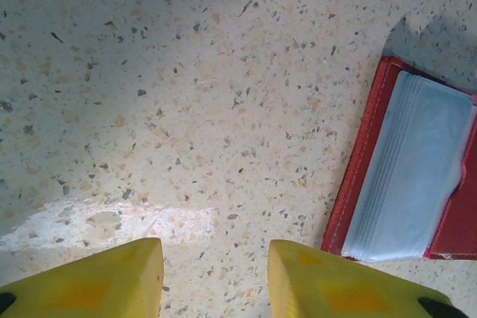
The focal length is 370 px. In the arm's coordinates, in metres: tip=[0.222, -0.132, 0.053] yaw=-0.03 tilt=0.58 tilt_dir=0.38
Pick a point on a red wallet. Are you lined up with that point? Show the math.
Red wallet: at (470, 208)
Where the gripper would land: (151, 194)
Offset right in the image ≈ 0.211 m
Offset up in the image ≈ -0.056 m
Image right, in the arm's axes = (cos(yaw), sin(yaw)) = (cos(-0.03), sin(-0.03)) = (1.000, -0.030)
Image up, in the arm's axes = (-sin(yaw), cos(yaw)) = (0.030, 1.000)
Move = offset right × image right + offset up × image up = 0.211 × (1.000, -0.030) + (-0.056) × (0.030, 1.000) = (0.209, -0.062) m
New position = tip + move = (0.222, -0.132) + (0.209, -0.062) = (0.431, -0.194) m
Distance to move = √(0.209² + (-0.062)²) = 0.218 m
Lined up (within 0.02 m)? 0.218 ≥ 0.02, so no
